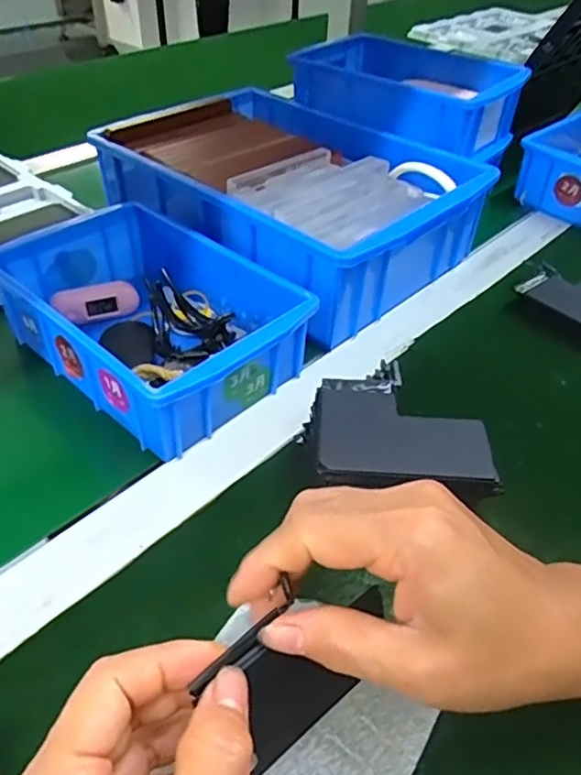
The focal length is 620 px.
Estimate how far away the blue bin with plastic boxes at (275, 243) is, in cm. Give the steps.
Opposite edges: (87, 133), (465, 256)
Actual size ≈ 34.4 cm
Size in pixels = sqrt((465 - 87)^2 + (256 - 133)^2) = 398 px
Depth = focal length * actual size / size in pixels = 620 * 34.4 / 398 = 53.6 cm
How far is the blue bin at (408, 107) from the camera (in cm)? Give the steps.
Opposite edges: (287, 59), (514, 114)
Actual size ≈ 22.2 cm
Size in pixels = sqrt((514 - 287)^2 + (114 - 59)^2) = 234 px
Depth = focal length * actual size / size in pixels = 620 * 22.2 / 234 = 58.8 cm
